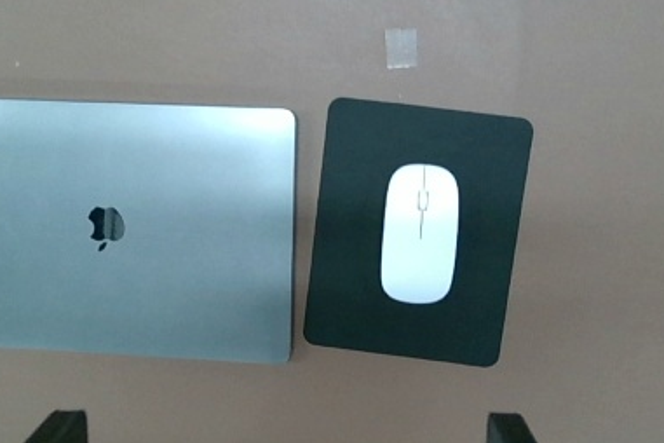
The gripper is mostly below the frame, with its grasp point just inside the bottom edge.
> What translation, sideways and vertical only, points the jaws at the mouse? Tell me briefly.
Just 3.2 inches right and 0.2 inches up.
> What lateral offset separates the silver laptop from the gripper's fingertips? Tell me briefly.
About 7.0 inches left.
